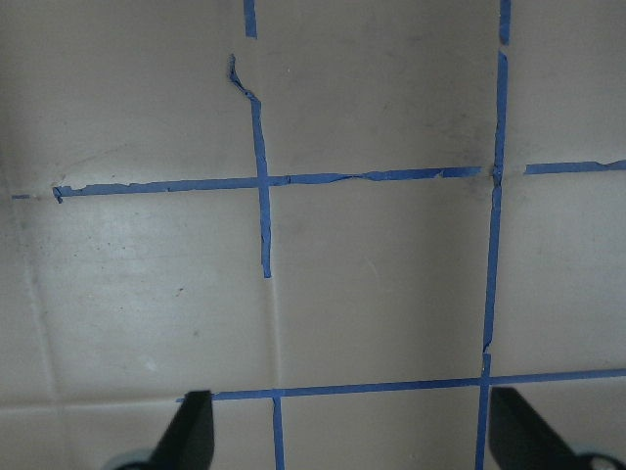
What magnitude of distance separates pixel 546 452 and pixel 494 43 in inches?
16.05

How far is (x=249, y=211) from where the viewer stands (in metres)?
0.457

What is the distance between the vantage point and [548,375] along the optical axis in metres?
0.517

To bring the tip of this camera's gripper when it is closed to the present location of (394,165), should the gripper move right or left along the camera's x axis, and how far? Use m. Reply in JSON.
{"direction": "right", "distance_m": 0.065}

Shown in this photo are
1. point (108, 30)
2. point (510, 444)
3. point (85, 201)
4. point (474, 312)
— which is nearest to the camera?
point (510, 444)

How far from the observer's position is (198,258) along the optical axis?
18.39 inches

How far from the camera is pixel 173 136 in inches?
17.20

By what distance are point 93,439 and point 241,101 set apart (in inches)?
16.33

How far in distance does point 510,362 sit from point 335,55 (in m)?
0.383

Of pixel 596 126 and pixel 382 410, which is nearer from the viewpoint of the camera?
pixel 596 126

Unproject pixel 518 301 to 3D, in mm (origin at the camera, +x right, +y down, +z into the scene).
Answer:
(218, 75, 492)

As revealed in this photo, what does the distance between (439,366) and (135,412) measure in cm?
34.7

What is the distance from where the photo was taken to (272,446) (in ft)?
1.726

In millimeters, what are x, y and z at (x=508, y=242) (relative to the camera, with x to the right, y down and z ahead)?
(199, 11, 476)

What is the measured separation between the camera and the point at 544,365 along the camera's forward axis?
51.4 cm

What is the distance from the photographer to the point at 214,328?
0.487 m

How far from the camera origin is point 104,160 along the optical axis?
44.0 centimetres

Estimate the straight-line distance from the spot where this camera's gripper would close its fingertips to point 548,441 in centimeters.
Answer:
6.7

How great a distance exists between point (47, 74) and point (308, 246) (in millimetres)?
295

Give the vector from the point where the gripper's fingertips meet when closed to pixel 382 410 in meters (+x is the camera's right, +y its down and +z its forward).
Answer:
(0.063, 0.145, 0.360)

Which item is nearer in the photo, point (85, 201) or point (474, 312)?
point (85, 201)

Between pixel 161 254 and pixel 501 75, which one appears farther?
pixel 161 254

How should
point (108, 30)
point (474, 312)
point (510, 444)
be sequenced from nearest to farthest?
point (510, 444) < point (108, 30) < point (474, 312)

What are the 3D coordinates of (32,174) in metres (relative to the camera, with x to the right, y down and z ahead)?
(-0.280, -0.056, 0.441)

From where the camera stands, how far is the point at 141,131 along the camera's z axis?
43.5 centimetres

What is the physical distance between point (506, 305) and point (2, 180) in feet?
1.752

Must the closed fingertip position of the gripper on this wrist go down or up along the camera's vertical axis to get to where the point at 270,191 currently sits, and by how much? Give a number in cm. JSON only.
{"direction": "up", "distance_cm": 10.1}
